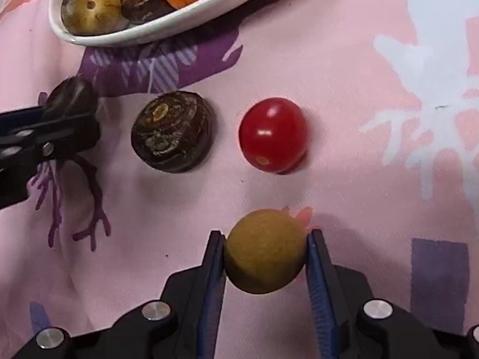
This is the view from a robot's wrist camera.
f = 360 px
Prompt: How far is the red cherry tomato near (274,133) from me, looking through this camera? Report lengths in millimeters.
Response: approximately 147 millimeters

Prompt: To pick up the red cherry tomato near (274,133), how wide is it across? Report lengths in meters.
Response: approximately 0.029 meters

